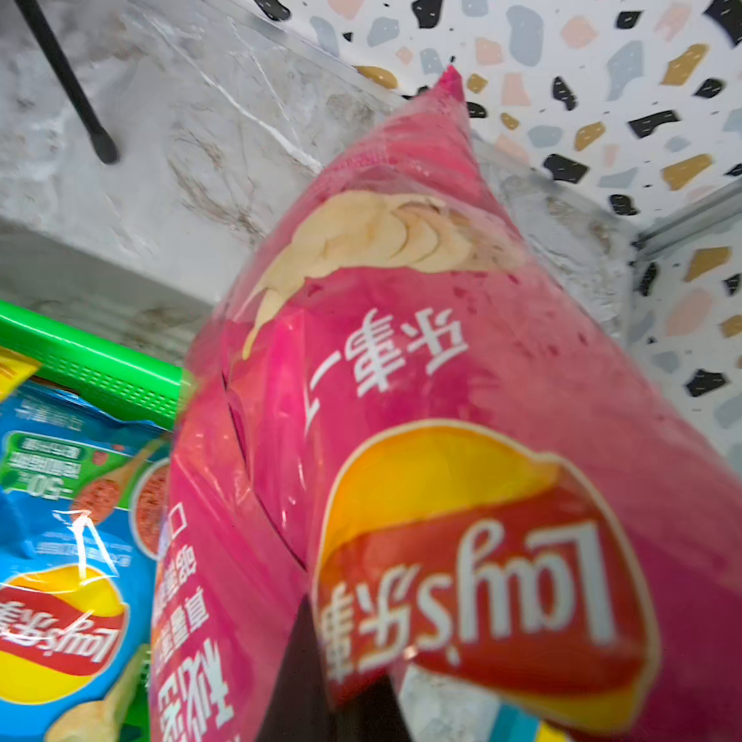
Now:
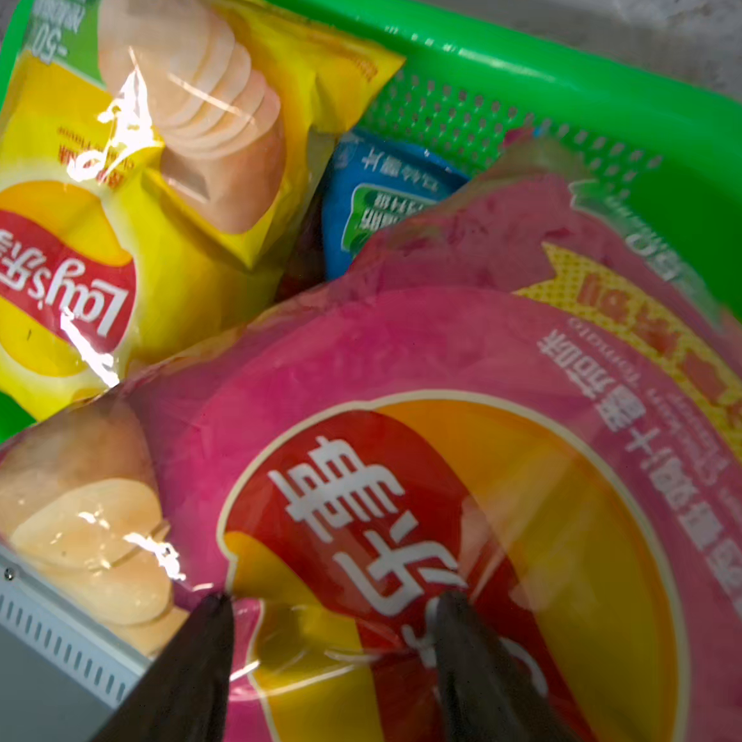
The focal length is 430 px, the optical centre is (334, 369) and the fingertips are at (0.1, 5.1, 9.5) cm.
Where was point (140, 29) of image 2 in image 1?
out of view
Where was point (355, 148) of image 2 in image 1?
[12, 400]
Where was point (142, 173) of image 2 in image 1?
out of view
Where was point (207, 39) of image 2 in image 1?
out of view
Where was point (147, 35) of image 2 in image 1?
out of view
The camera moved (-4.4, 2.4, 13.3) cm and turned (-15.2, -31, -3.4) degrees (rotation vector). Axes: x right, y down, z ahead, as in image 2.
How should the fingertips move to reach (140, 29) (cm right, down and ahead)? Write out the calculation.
Same point in image 1: out of view, so can't triangulate
Depth ≈ 15.0 cm
Right of the camera ≈ -6.8 cm
Down from the camera ≈ -11.1 cm
From the fingertips = (right, down, depth) − fingertips = (-6.8, -11.1, 15.0) − (0.1, 5.1, 9.5) = (-6.9, -16.2, 5.5) cm
Is that point where the fingertips would close? no
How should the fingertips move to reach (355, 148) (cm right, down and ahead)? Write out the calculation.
Same point in image 1: (12, 400)
Lens distortion: small, but non-square pixels can throw off triangulation
Depth ≈ 20.2 cm
Right of the camera ≈ 1.0 cm
Down from the camera ≈ -9.7 cm
From the fingertips = (right, down, depth) − fingertips = (1.0, -9.7, 20.2) − (0.1, 5.1, 9.5) = (0.9, -14.8, 10.7) cm
Is that point where the fingertips would close? no
